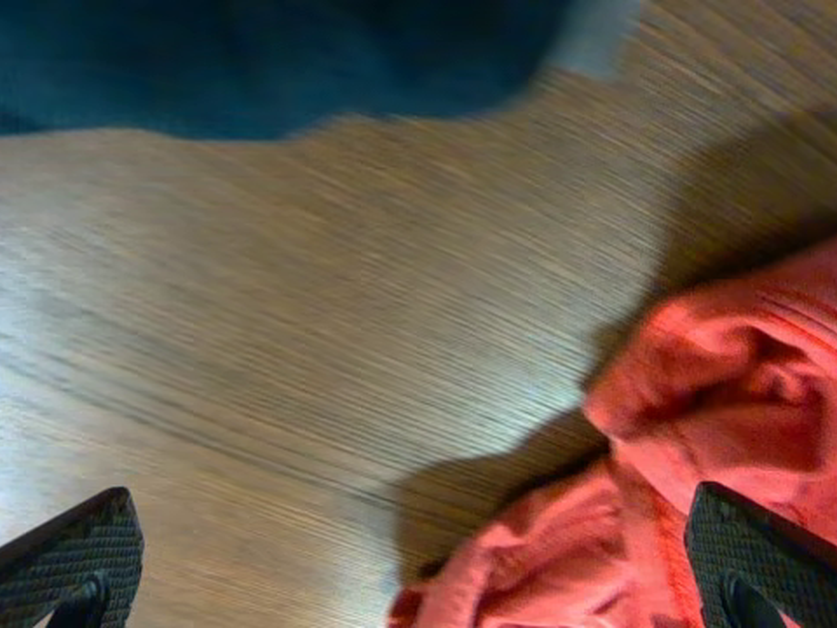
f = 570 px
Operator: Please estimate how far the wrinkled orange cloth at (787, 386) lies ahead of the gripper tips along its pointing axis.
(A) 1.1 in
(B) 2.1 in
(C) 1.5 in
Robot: (B)
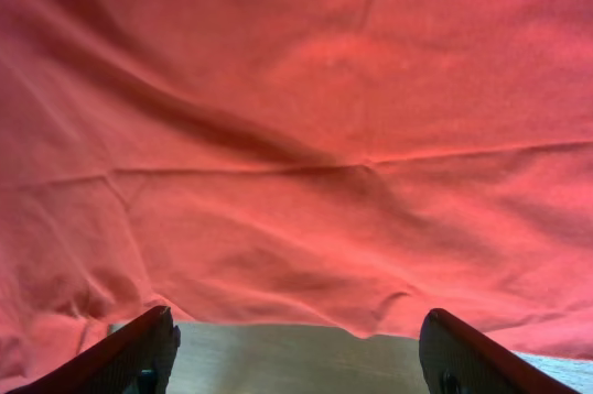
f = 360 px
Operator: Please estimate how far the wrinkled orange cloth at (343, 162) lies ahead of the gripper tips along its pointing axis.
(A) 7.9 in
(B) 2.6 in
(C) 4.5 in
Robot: (C)
